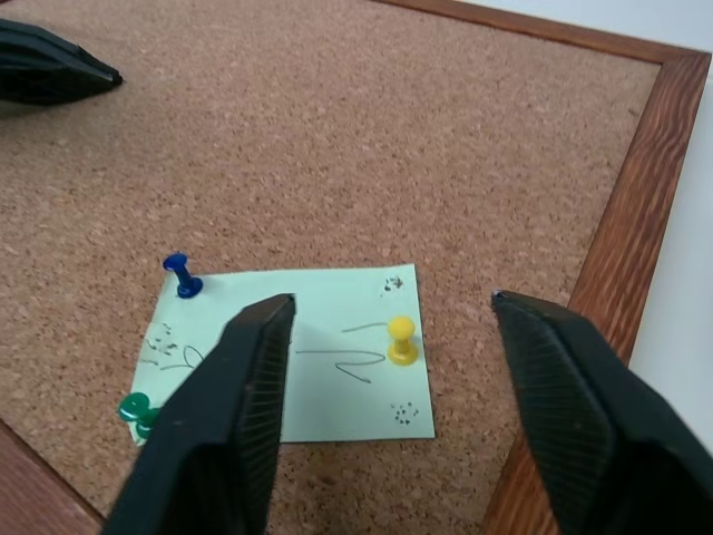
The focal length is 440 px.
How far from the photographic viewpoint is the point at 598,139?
0.551 feet

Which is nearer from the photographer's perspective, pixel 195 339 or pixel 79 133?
pixel 195 339

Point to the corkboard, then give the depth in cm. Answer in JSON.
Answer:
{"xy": [368, 144], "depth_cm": 17.0}

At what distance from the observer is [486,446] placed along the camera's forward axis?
10.1cm

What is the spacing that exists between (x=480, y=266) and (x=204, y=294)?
0.083m

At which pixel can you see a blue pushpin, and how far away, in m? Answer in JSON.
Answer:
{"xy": [181, 276], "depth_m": 0.125}

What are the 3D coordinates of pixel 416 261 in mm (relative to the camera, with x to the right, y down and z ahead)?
(20, -2, 134)

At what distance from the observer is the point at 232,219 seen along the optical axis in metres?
0.147

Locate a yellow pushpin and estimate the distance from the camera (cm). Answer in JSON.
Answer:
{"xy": [399, 340], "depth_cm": 10.9}

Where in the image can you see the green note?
[294, 353]

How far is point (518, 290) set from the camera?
127 millimetres

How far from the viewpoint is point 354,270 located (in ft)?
0.434

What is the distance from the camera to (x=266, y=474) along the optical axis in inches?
3.12

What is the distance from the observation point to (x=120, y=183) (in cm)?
16.1

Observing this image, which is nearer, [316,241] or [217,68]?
[316,241]

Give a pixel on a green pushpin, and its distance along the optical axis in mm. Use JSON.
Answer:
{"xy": [135, 410], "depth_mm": 97}

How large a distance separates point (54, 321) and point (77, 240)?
0.103 ft

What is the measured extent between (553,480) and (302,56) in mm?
206

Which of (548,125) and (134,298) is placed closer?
(134,298)

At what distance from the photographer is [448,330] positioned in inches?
4.70

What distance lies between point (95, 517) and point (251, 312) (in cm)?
5.5

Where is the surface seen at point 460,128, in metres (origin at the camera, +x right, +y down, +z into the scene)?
(0.044, -0.055, 0.174)
